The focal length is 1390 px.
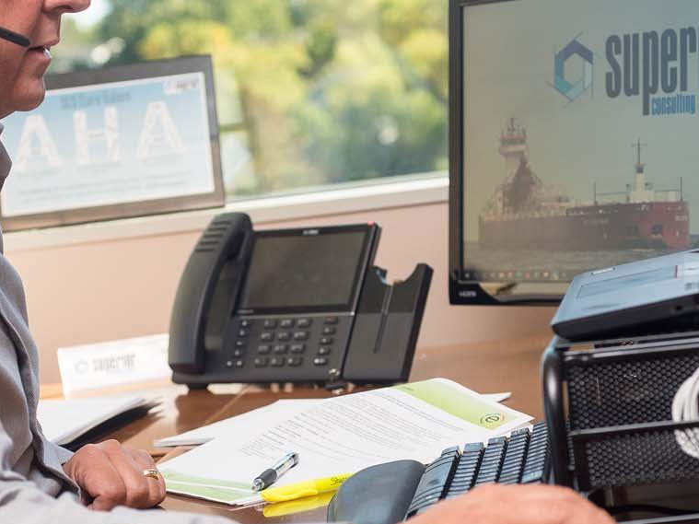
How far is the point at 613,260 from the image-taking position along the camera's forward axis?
5.60ft

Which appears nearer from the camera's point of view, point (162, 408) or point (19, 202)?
point (162, 408)

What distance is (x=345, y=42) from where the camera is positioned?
2372 mm

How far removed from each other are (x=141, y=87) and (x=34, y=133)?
0.19 meters

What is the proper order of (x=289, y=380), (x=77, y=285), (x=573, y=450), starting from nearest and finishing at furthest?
1. (x=573, y=450)
2. (x=289, y=380)
3. (x=77, y=285)

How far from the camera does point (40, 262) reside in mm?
2147

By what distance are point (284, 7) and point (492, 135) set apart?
700 mm

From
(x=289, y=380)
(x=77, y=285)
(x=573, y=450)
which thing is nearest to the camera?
(x=573, y=450)

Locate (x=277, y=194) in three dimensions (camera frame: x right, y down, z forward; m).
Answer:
(-0.12, -0.11, 2.31)

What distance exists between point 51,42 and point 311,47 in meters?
1.10

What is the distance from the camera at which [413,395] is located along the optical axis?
152 centimetres

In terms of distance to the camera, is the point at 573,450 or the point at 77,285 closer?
the point at 573,450

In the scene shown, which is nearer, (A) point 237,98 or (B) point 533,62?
(B) point 533,62

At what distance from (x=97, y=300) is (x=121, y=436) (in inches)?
21.5

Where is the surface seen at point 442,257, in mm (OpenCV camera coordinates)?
(139, -7, 2086)

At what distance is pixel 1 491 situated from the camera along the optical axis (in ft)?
2.74

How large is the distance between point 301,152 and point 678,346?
1.56 m

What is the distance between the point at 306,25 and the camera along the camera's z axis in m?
2.37

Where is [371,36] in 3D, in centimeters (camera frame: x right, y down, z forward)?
(4, -38, 236)

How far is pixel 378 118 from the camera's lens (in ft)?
7.71

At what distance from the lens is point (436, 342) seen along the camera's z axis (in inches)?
81.4

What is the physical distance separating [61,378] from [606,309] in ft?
4.29

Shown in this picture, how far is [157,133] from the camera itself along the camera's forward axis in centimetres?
220
